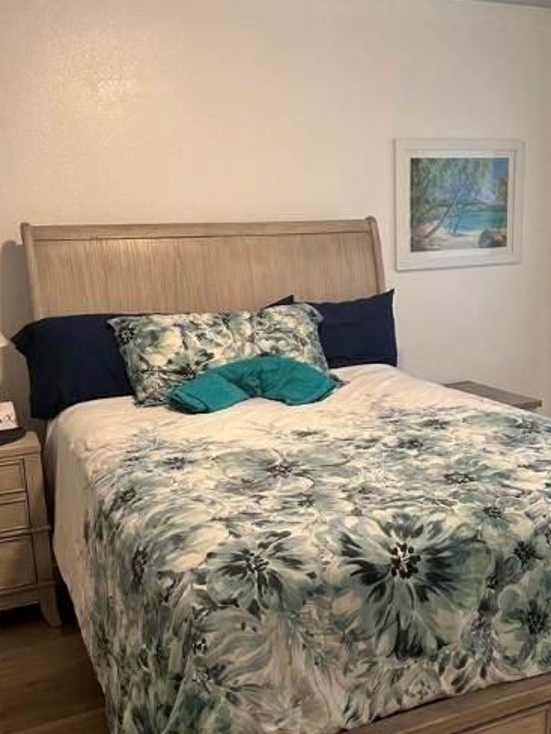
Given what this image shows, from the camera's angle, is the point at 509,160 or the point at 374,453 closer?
the point at 374,453

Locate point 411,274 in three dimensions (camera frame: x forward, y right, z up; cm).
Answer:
(406, 70, 47)

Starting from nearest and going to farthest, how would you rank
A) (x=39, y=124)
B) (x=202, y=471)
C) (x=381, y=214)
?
(x=202, y=471) < (x=39, y=124) < (x=381, y=214)

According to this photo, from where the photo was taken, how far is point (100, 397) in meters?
3.08

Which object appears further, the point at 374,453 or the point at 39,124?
the point at 39,124

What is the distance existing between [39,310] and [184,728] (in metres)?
2.16

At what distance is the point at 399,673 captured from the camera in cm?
156

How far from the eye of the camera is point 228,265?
355 centimetres

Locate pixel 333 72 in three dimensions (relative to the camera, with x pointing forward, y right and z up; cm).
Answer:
(375, 27, 137)

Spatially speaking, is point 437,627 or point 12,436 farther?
point 12,436

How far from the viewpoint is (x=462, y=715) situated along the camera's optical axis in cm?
157

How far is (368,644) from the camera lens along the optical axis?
1.54 meters

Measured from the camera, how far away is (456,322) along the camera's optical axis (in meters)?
4.22

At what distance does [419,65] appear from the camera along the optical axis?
154 inches

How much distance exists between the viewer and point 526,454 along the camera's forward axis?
82.5 inches

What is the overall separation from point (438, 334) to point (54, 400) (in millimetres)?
2048

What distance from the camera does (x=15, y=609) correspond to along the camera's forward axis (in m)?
3.08

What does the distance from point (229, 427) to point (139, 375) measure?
0.59 m

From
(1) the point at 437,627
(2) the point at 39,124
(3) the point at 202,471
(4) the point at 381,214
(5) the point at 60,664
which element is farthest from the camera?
(4) the point at 381,214

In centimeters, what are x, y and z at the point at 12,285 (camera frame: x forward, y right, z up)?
(337, -107, 33)

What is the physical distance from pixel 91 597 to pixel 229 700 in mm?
814

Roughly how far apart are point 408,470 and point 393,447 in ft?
0.72

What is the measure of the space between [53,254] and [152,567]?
197cm
